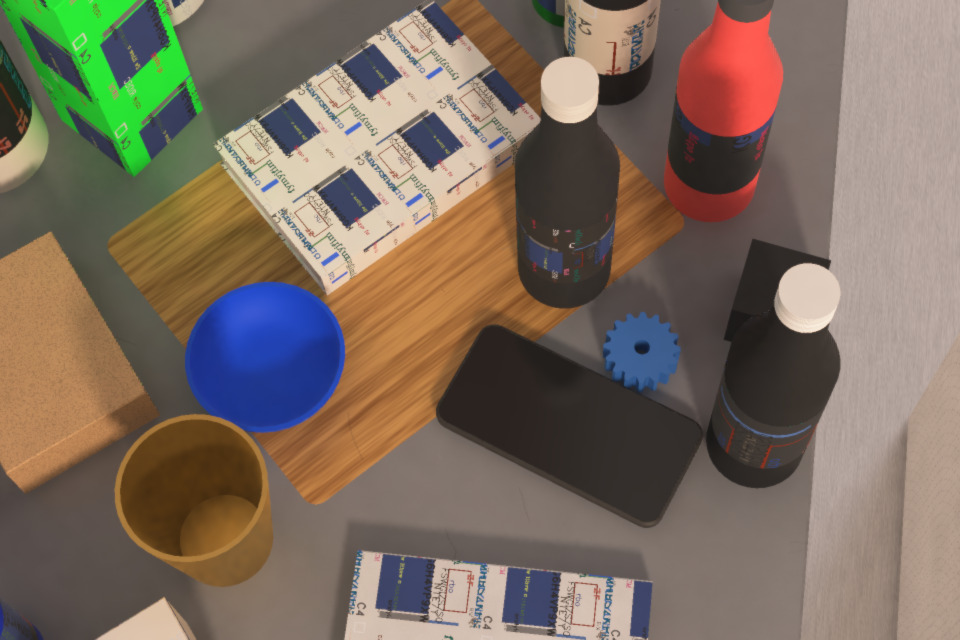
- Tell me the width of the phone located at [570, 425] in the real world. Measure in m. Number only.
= 0.074
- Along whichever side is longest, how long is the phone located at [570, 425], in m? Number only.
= 0.154
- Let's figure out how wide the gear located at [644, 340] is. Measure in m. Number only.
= 0.046
